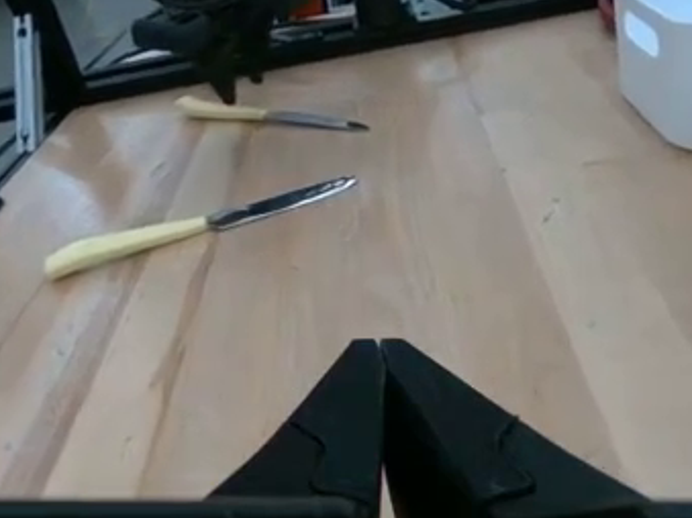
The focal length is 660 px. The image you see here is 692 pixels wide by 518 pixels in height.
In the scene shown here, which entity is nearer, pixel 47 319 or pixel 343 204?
pixel 47 319

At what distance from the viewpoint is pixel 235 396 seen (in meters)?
0.309

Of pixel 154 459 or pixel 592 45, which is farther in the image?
pixel 592 45

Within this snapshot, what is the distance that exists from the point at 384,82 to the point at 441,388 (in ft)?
1.840

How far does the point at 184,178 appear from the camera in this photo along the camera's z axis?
0.520 meters

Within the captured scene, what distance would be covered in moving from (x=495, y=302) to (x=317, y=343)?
0.091 meters

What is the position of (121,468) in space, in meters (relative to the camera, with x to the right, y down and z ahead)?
(-0.099, 0.092, 0.284)

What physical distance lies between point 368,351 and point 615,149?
38.4 centimetres

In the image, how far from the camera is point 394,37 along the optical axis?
0.691 m

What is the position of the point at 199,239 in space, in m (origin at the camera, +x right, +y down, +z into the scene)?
(-0.099, -0.013, 0.437)

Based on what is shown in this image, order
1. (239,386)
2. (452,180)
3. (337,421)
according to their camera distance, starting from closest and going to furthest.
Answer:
(337,421) < (239,386) < (452,180)

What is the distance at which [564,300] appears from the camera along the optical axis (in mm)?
325

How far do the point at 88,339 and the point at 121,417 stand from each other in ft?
0.241

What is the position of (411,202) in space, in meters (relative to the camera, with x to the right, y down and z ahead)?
(0.041, -0.036, 0.424)

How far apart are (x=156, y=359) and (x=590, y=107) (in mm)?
359

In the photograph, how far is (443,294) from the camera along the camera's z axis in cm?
34.4

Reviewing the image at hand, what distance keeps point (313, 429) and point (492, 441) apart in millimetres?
19

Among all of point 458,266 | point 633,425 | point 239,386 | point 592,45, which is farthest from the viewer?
point 592,45

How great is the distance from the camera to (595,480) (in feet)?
0.202

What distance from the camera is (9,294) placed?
420 mm

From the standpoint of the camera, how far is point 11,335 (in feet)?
1.255

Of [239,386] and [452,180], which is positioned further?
[452,180]

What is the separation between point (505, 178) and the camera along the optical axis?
0.430 metres
